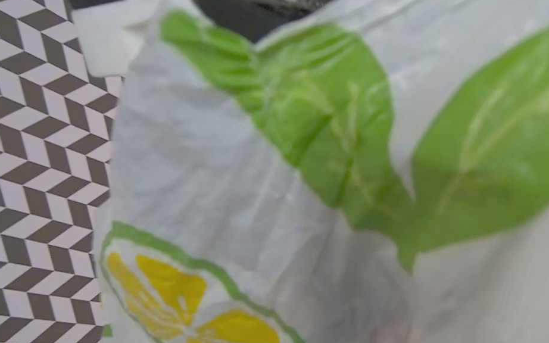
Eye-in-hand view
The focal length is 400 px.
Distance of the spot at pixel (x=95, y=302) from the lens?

54.7 cm

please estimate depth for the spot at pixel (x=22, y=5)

49.1 cm

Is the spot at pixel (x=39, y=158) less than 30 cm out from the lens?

no

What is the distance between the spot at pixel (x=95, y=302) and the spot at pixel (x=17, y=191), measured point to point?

14.8 cm

